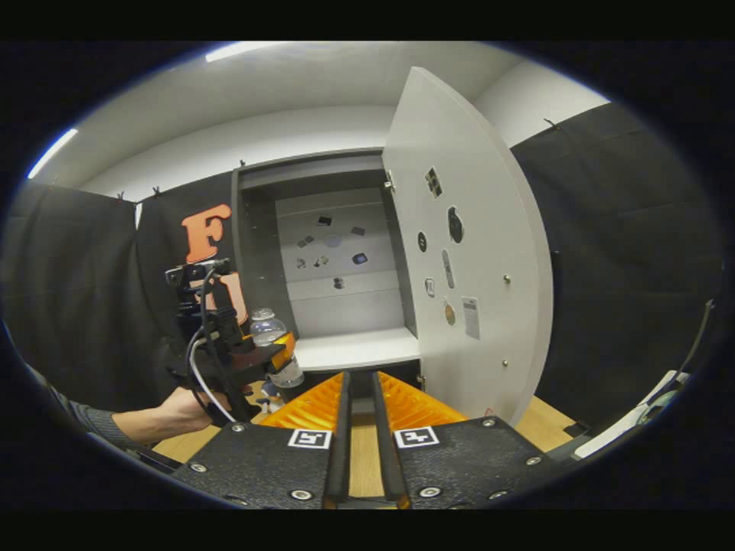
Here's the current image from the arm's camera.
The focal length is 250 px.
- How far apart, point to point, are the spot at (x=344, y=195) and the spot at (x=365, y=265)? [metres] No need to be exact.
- Approx. 0.33 metres.
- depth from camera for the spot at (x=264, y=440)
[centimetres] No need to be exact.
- Approx. 6 centimetres.
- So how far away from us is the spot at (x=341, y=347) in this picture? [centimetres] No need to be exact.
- Approx. 70 centimetres.
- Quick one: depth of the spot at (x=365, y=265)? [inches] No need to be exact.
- Approx. 37 inches.
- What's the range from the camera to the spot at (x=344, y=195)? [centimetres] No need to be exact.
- Approx. 92 centimetres.
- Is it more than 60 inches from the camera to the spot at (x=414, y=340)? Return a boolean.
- False
